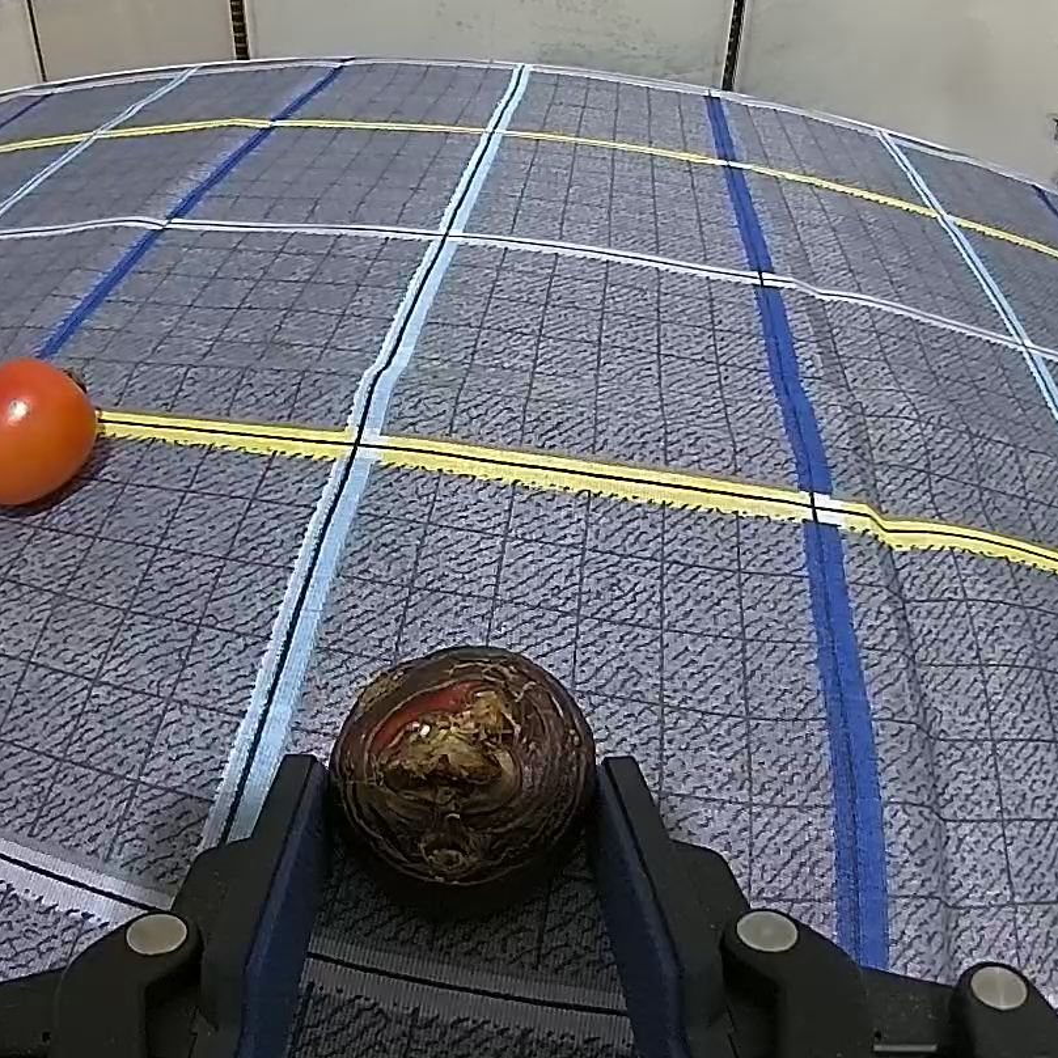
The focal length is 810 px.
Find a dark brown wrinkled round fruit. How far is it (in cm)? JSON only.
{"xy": [462, 758], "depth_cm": 10.2}
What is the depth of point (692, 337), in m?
0.21
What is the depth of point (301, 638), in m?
0.15
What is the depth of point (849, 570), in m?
0.15
